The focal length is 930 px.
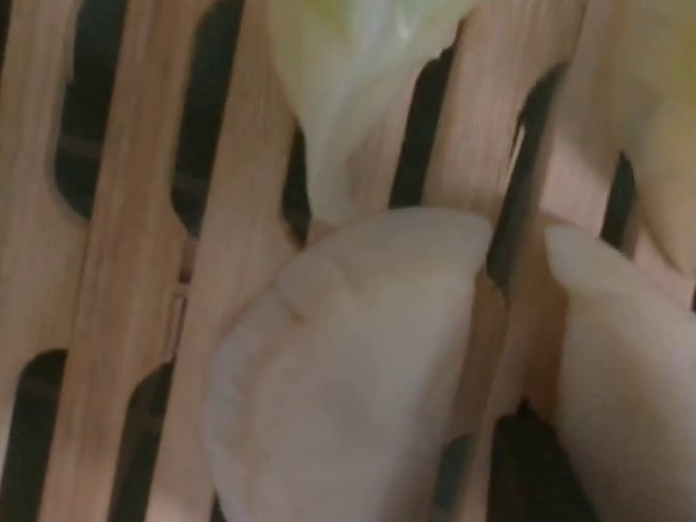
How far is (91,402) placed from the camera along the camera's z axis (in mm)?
140

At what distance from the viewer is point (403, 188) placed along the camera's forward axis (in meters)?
0.137

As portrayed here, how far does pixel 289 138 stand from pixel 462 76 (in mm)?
26

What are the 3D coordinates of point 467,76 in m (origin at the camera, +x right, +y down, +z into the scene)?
(0.017, -0.026, 0.134)

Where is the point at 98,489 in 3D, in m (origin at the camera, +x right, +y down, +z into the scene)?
(-0.039, 0.036, 0.143)

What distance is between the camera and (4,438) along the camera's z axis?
0.465 feet

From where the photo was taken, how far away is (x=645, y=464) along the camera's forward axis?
10.8cm

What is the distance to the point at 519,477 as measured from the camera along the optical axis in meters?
0.097

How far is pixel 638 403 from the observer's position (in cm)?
11.0

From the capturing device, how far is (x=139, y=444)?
142 mm

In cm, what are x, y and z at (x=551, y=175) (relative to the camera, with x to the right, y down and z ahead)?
(2.9, -1.2, 13.7)

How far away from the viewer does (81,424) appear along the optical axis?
0.140m

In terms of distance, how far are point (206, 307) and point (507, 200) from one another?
0.156 feet

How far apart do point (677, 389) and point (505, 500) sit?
1.05 inches

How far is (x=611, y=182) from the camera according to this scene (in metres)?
0.138

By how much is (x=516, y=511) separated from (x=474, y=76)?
2.56 inches
